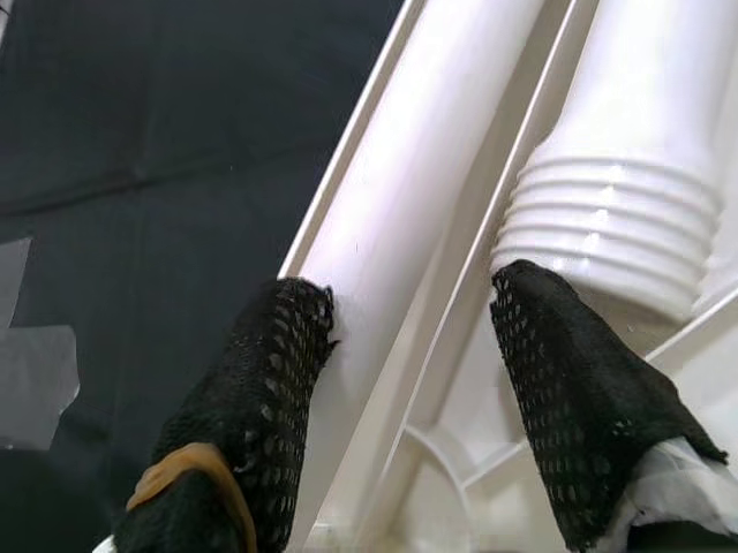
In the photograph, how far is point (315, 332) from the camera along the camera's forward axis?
0.092 metres

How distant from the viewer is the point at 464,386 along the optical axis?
5.26 inches

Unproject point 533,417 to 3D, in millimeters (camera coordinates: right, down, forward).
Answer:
(28, 25, 79)

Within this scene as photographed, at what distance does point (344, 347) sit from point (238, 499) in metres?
0.049

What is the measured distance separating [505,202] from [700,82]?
48 millimetres

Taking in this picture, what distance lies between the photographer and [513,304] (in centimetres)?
9.1

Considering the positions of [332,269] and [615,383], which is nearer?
[615,383]

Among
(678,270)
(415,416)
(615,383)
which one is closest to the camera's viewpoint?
(615,383)

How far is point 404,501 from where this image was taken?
135 millimetres

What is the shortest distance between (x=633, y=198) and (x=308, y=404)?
0.246 ft

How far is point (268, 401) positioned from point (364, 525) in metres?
0.089

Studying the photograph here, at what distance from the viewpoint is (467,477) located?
4.96 inches

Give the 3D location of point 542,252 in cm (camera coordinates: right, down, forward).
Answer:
(3.6, -0.4, 9.7)

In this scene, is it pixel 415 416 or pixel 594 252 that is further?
pixel 415 416

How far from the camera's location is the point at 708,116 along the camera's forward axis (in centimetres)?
9.9

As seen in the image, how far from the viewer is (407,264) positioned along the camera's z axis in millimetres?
109

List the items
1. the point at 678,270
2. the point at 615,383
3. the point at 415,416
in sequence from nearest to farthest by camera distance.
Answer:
the point at 615,383
the point at 678,270
the point at 415,416

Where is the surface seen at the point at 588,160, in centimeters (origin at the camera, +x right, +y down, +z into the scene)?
(4.6, -2.3, 9.8)

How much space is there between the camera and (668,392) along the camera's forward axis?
0.062 meters

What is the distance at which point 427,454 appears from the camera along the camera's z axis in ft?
0.432

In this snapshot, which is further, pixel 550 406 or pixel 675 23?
pixel 675 23

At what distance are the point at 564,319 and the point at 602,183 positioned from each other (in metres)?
0.037
